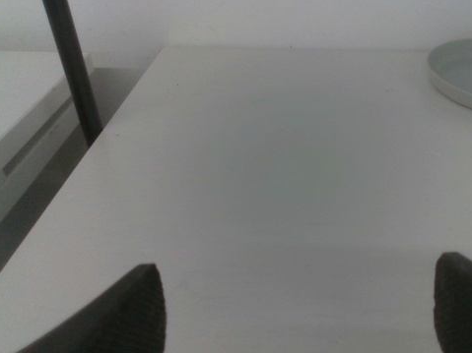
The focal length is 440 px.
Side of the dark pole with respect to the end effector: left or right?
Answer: left
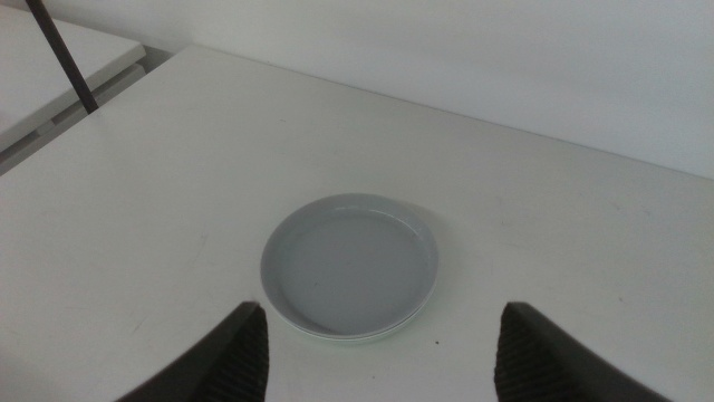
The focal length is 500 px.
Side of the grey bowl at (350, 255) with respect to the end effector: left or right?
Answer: left
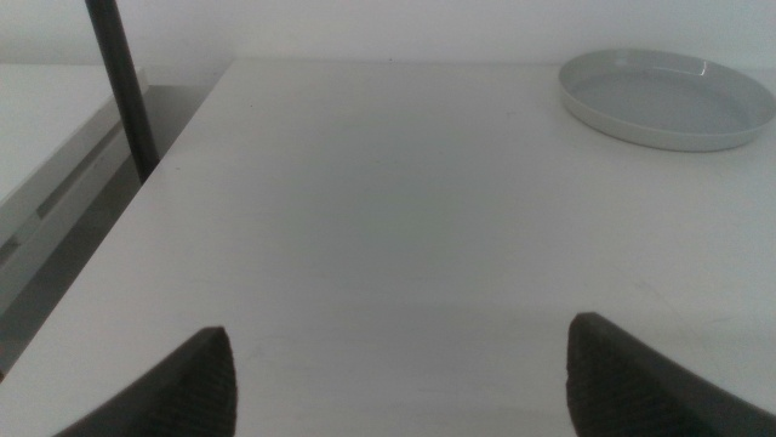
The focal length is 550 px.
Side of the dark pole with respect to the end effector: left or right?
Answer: left
